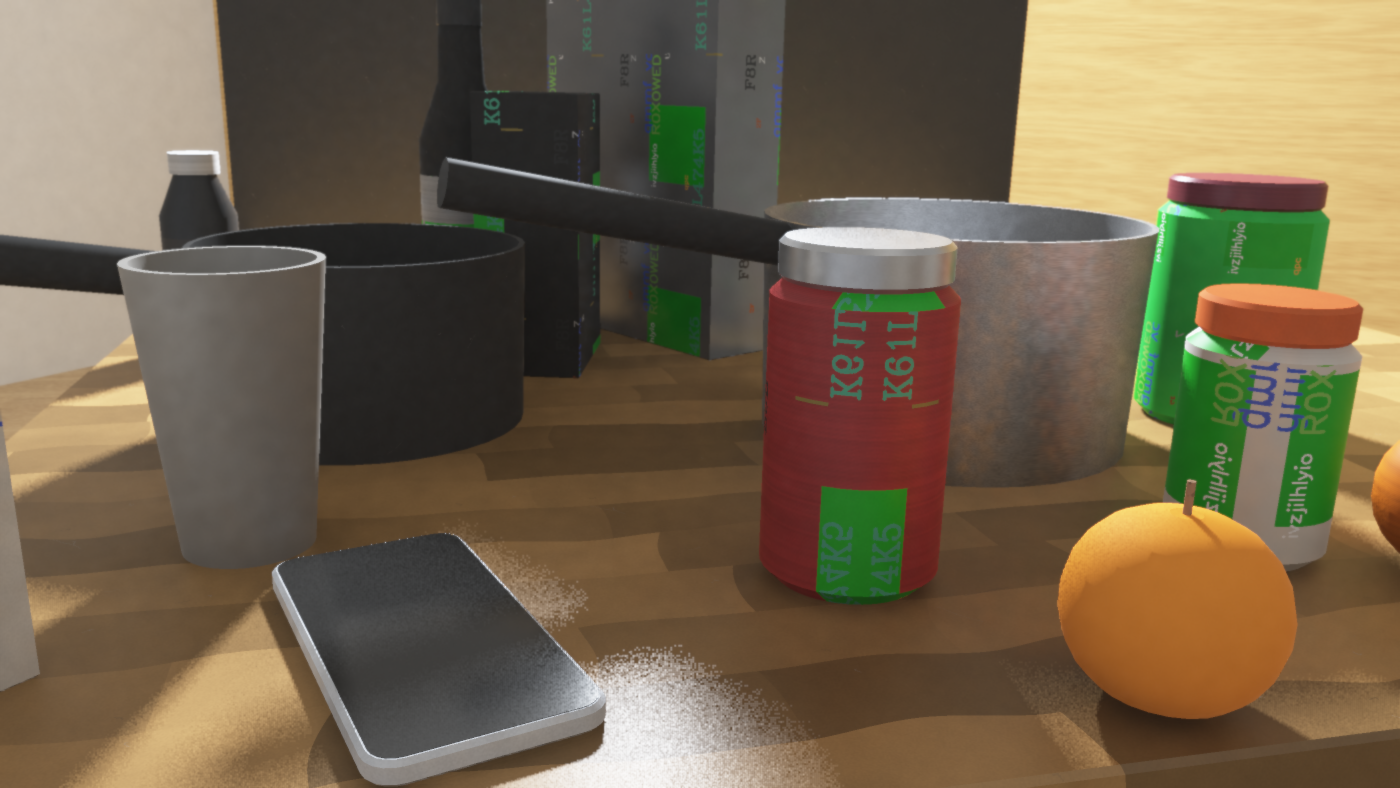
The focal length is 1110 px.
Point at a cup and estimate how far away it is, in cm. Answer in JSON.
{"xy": [233, 394], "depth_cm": 39.1}
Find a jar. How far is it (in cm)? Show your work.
Pixel: (858, 411)
Opposite edges: (765, 412), (950, 419)
Span in pixels = sqrt((950 - 765)^2 + (419 - 412)^2) = 185 px
True span ≈ 6.4 cm
Depth = focal length * true span / span in pixels = 1110 * 6.4 / 185 = 38.4 cm
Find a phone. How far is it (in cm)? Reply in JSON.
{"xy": [430, 658], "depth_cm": 33.7}
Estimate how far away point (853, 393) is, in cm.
37.1
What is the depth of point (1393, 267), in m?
2.51
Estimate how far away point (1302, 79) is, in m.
2.51
